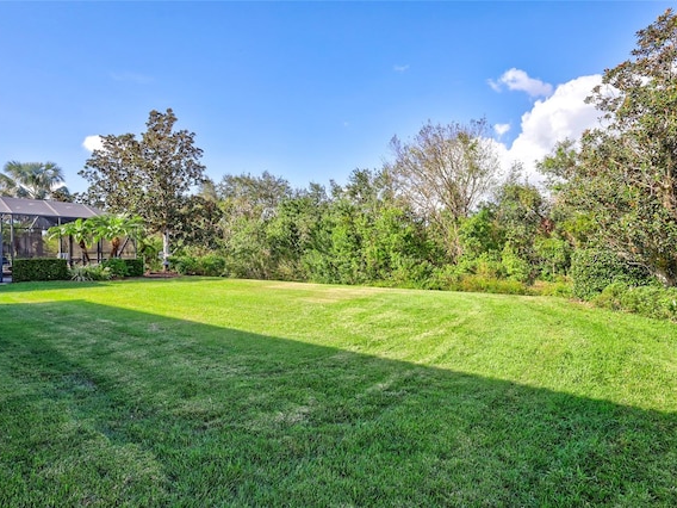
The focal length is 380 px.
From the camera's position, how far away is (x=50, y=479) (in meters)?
2.00

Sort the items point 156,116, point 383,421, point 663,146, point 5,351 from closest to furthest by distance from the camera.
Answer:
point 383,421, point 5,351, point 663,146, point 156,116

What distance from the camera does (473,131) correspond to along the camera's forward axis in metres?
14.8

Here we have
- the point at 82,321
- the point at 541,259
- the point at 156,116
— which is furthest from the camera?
the point at 156,116

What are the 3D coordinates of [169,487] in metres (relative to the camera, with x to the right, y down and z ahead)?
(-0.87, 1.21, 1.96)

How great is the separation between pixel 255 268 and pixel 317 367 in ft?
45.1

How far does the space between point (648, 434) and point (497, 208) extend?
42.4ft

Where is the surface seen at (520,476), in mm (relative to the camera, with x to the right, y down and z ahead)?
(1026, 1255, 2105)

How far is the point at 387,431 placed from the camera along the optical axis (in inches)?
103

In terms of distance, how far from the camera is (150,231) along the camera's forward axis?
20809 millimetres

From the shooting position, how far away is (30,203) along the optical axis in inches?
659

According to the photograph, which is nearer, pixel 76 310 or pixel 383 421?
pixel 383 421

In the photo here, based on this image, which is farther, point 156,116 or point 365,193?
point 156,116

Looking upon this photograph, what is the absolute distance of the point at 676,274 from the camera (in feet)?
25.8

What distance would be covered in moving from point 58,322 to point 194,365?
3767mm

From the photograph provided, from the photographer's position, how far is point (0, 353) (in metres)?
4.38

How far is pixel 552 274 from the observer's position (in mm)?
11691

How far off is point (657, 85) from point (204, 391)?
1017 centimetres

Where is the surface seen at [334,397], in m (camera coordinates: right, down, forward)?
(-0.03, 1.22, 3.19)

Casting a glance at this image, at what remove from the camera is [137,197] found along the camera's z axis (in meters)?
20.4

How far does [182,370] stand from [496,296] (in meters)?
7.84

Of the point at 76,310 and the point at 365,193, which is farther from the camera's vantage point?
the point at 365,193

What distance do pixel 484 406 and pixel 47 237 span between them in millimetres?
19967
